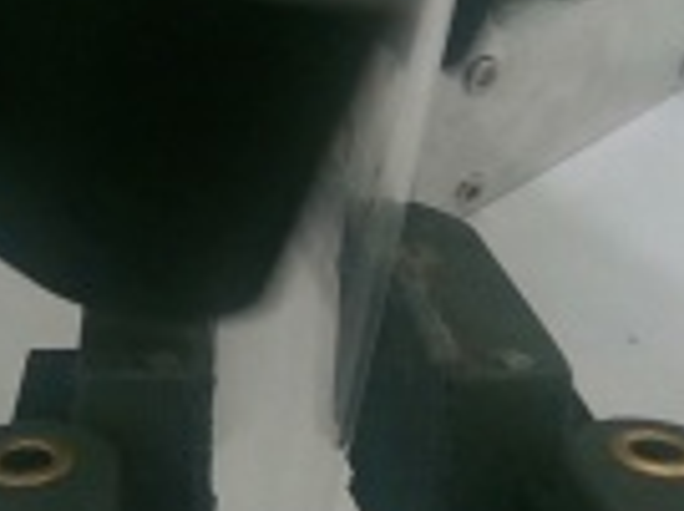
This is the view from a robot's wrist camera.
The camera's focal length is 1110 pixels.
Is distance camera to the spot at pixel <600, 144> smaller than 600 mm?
Yes.
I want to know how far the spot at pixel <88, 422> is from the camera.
Around 75 mm.
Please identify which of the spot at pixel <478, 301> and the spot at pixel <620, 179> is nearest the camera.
The spot at pixel <478, 301>.
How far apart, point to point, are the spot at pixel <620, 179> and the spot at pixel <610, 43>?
Around 31 mm.
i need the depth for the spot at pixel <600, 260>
Around 242 mm.
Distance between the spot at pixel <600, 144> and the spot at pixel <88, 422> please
Around 211 mm.
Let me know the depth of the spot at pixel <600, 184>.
Around 258 mm.
